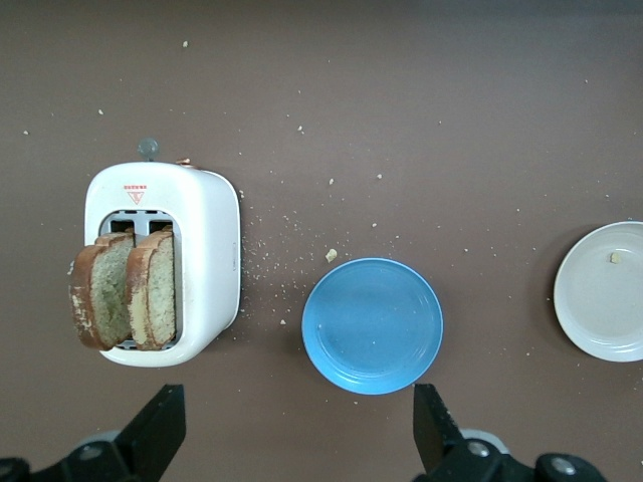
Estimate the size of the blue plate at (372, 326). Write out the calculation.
Real size ≈ 19.6 cm
Edges: (302, 326), (442, 326)
Apparent size = 442 − 302 = 140 px
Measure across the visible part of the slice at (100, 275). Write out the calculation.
Real size ≈ 10.5 cm
Edges: (98, 348), (102, 235)
Apparent size = √((102 − 98)² + (348 − 235)²) = 113 px
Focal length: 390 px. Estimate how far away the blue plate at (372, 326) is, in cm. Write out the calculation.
Distance = focal length × real size ÷ apparent size = 390 × 19.6 ÷ 140 = 54.6 cm
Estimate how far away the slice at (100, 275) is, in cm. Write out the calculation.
Distance = focal length × real size ÷ apparent size = 390 × 10.5 ÷ 113 = 36.2 cm
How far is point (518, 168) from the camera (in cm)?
54.1
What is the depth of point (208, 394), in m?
0.586
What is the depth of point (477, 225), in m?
0.551
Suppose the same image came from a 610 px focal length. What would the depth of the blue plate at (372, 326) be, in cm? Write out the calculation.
Distance = focal length × real size ÷ apparent size = 610 × 19.6 ÷ 140 = 85.4 cm
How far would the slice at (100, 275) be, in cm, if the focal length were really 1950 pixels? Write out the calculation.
Distance = focal length × real size ÷ apparent size = 1950 × 10.5 ÷ 113 = 181.2 cm
